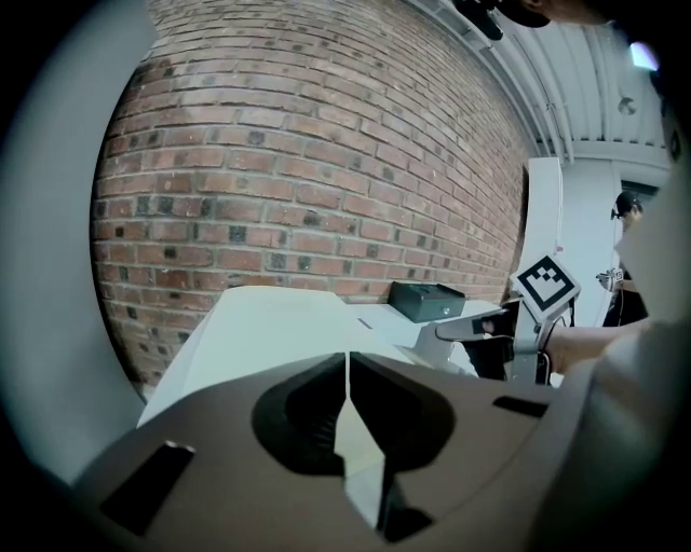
I'd like the distance from the camera to the spot at pixel 424,194. [centimetres] No need to be exact.
Answer: approx. 50 centimeters
Which is further off, the spot at pixel 474,189 or the spot at pixel 274,382?
Answer: the spot at pixel 474,189
Roughly how far is the spot at pixel 274,382 from the spot at pixel 424,194 in the actual scene? [centimetres] No need to be exact.
Answer: approx. 62 centimeters
Is the spot at pixel 338,182 nearer the camera than the spot at pixel 364,259 is? (Y/N)
Answer: Y
Estimate how far from the lens the spot at pixel 384,146 is. [centimetres] No need to be exact.
Answer: approx. 40 centimeters
Need depth of the spot at pixel 293,198 from the camera. [centimetres] No need to be exact.
Answer: approx. 36 centimeters
Quick check: how far is the spot at pixel 384,146 from the spot at pixel 293,198? [centimetres] No need to be exact.
Answer: approx. 31 centimeters
